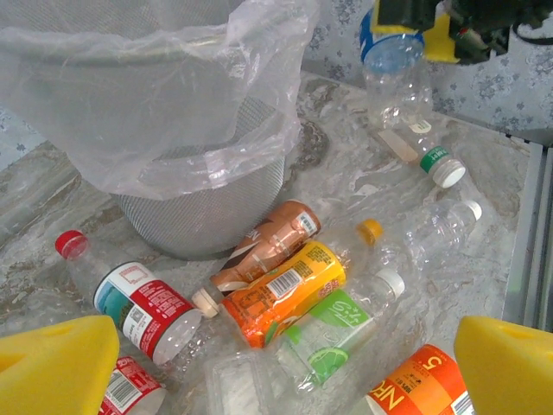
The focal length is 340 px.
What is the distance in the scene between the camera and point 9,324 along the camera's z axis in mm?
372

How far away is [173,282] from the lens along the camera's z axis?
404mm

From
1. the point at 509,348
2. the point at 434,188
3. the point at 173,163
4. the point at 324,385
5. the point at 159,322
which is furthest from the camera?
the point at 434,188

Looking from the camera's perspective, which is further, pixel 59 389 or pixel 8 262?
pixel 8 262

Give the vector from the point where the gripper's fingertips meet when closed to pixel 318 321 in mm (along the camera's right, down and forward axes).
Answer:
(34, 72, 227)

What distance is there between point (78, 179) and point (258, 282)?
343 millimetres

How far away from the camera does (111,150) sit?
232 millimetres

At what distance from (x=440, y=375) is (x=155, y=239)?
1.040 feet

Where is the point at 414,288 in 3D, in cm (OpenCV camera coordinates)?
(15.8, 9.5, 40.0)

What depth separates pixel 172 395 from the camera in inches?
13.04

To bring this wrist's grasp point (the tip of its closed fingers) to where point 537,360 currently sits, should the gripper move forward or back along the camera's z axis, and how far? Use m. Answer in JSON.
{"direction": "back", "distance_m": 0.028}

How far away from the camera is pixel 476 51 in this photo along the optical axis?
12.30 inches

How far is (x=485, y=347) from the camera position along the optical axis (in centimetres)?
8.0

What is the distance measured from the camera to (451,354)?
355 millimetres

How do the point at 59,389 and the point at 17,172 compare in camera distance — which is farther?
the point at 17,172

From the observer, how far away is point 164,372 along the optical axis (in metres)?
0.323

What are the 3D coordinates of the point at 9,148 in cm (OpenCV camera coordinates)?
(-41.4, -9.1, 51.2)

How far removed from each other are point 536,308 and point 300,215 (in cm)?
29.7

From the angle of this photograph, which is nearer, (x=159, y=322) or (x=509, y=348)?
(x=509, y=348)

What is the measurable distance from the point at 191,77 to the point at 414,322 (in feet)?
1.108

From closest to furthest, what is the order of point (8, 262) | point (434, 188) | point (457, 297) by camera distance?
point (457, 297) < point (8, 262) < point (434, 188)

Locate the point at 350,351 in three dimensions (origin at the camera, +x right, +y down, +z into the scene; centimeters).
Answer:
(6.4, 13.1, 31.0)

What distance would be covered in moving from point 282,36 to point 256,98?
0.044 metres

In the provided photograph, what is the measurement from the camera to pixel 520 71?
55.5cm

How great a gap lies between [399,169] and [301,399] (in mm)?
348

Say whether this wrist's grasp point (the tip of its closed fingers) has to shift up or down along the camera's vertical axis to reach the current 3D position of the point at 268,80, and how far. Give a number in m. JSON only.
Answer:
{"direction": "up", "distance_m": 0.125}

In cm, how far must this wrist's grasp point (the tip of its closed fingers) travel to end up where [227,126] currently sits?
14.3
